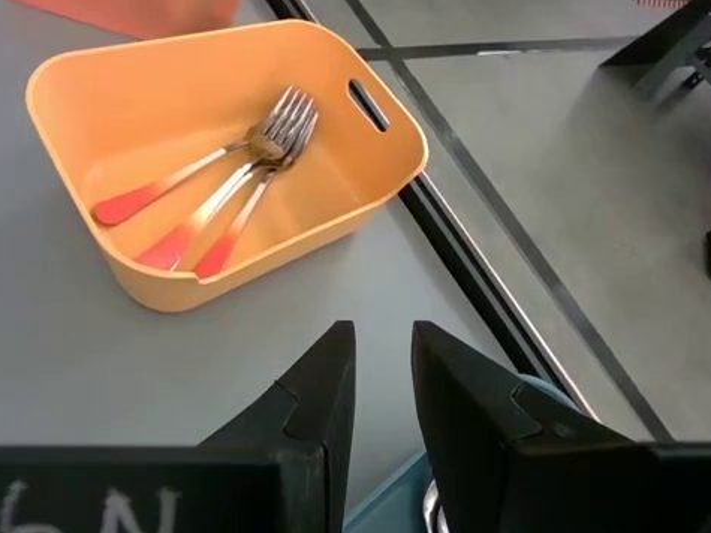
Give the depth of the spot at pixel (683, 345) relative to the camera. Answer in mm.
1745
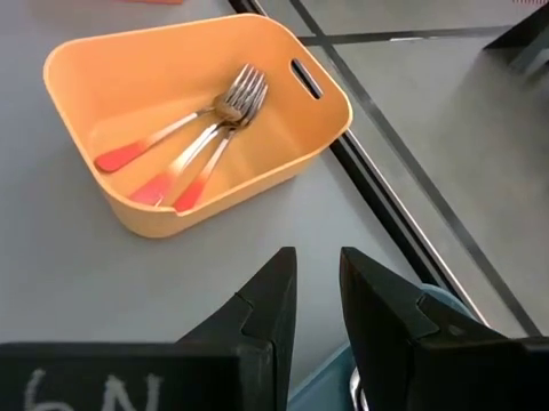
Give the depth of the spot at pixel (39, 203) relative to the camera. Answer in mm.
278
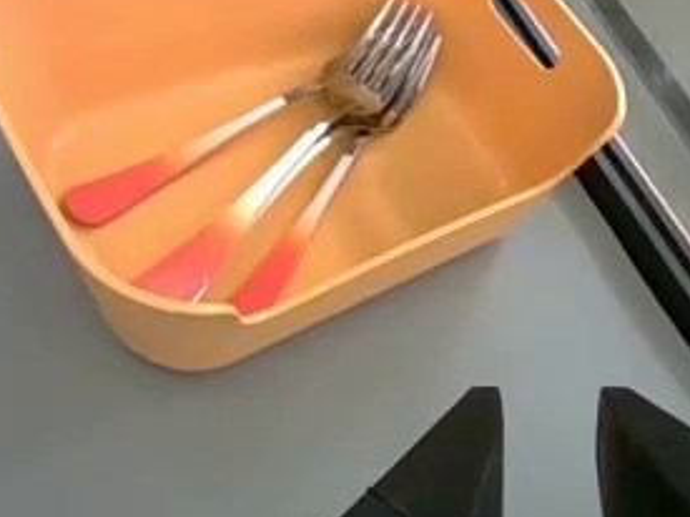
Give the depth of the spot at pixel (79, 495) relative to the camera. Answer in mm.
272
